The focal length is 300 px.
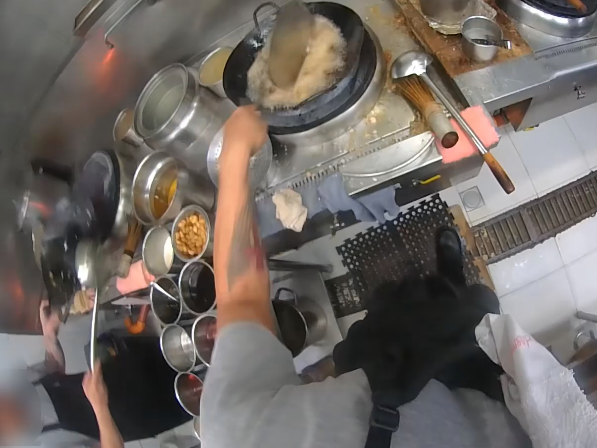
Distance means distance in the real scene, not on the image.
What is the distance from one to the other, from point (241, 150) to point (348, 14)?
0.652 m

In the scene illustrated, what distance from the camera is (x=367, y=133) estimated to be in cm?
84.4

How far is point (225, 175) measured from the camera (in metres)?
0.436

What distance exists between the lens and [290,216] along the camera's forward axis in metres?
0.784

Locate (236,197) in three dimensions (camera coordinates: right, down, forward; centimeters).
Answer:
(-9.1, -3.8, 43.4)

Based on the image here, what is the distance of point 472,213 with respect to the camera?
130.8 centimetres

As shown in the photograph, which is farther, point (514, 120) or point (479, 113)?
point (514, 120)

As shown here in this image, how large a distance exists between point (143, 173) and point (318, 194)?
0.603 meters

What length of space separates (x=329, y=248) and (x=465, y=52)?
1.136m

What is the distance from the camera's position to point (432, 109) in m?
0.674

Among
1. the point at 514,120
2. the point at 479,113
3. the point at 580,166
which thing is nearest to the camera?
the point at 479,113

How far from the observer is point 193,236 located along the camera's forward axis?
87.1cm

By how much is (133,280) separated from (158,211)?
0.310 meters

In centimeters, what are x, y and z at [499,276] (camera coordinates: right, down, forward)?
(96.2, 27.0, 122.3)

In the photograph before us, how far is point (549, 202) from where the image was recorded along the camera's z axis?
1.171m

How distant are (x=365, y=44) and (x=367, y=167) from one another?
1.354 ft

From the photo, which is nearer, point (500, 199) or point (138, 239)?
point (138, 239)

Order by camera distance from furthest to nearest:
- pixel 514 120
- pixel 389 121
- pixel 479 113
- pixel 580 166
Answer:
pixel 580 166 → pixel 514 120 → pixel 389 121 → pixel 479 113

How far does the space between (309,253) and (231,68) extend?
1067 mm

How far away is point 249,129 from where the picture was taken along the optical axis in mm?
450

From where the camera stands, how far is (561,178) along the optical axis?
1.130m

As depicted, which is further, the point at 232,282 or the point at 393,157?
the point at 393,157

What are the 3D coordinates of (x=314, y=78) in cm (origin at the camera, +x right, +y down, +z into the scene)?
(3.5, -39.6, 76.4)
